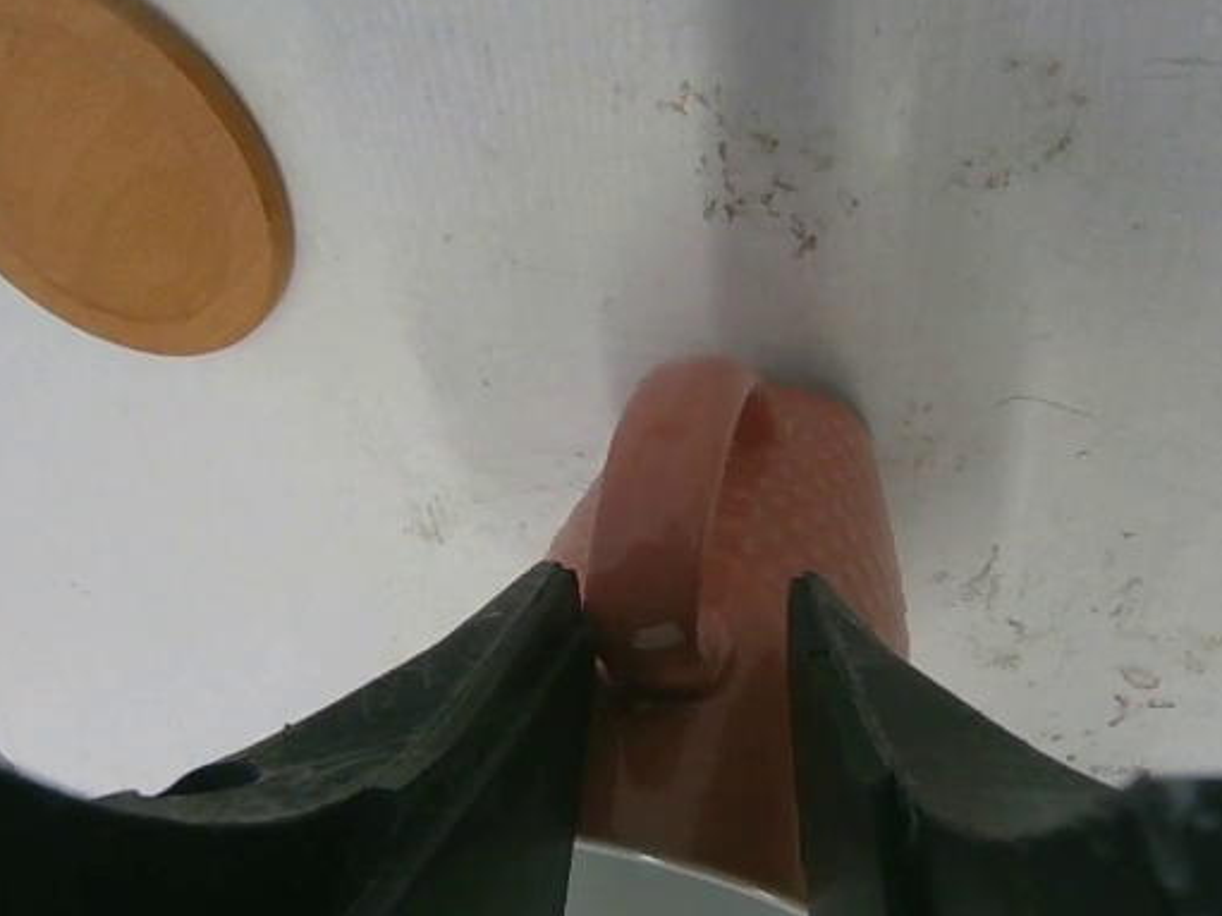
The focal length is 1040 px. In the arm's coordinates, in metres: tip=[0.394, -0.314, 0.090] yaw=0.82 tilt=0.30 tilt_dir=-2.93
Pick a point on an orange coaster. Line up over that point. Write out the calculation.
Orange coaster: pixel (70, 123)
Spot straight below the gripper: (681, 588)
Gap right in the picture ≈ -0.151 m
Gap up in the picture ≈ 0.027 m
Picture right, in the arm's axes = (cos(yaw), sin(yaw)) = (cos(0.82), sin(0.82)) = (0.682, 0.731)
Picture up, in the arm's axes = (-sin(yaw), cos(yaw)) = (-0.731, 0.682)
Move = gap right · picture right + gap up · picture up = -0.151 · (0.682, 0.731) + 0.027 · (-0.731, 0.682) = (-0.123, -0.092) m
Goal = tip + move = (0.394, -0.314) + (-0.123, -0.092) = (0.271, -0.406) m
Length of the move = √((-0.123)² + (-0.092)²) = 0.154 m
Lined up already (within 0.02 m)? 0.154 ≥ 0.02, so no
